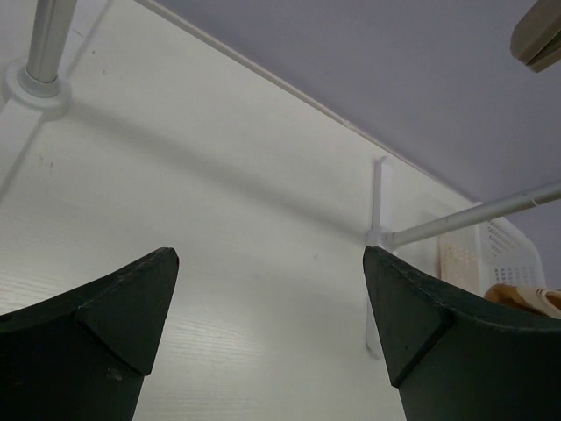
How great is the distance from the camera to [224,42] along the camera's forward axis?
559mm

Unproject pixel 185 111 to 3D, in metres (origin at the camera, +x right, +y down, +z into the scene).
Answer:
(-0.134, -0.142, 0.469)

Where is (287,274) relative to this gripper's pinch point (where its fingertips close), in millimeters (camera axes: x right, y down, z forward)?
(12, 66, 332)

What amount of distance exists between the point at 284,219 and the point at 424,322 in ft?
1.39

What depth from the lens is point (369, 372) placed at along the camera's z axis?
1.684 ft

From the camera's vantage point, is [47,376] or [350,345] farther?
[350,345]

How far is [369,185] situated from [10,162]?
1.770 feet

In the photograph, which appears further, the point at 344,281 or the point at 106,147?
the point at 344,281

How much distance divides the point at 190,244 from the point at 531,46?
0.37m

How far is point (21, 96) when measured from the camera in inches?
13.25

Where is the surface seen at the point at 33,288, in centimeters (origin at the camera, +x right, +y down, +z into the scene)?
(-23.1, 6.7, 31.4)

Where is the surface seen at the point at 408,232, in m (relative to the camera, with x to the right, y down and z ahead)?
(0.202, 0.028, 0.549)

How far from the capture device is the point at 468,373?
0.221ft

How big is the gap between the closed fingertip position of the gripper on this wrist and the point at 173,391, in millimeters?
286

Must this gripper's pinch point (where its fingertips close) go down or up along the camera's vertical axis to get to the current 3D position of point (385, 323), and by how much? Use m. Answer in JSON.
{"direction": "down", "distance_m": 0.022}

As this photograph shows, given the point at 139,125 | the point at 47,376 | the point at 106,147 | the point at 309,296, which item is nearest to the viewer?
the point at 47,376

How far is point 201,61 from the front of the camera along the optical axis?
51.1cm

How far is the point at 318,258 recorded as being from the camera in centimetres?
52.5

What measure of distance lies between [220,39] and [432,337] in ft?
1.92

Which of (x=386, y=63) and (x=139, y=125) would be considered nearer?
(x=139, y=125)

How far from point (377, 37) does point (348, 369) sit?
1.633 ft

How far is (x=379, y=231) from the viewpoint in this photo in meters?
0.59

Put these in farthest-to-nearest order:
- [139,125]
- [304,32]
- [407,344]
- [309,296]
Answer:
1. [304,32]
2. [309,296]
3. [139,125]
4. [407,344]

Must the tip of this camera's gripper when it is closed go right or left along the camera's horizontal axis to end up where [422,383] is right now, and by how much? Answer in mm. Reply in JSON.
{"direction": "right", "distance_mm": 42}

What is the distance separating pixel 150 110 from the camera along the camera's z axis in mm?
439

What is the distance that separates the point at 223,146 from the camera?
487mm

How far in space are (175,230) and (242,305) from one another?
0.407 ft
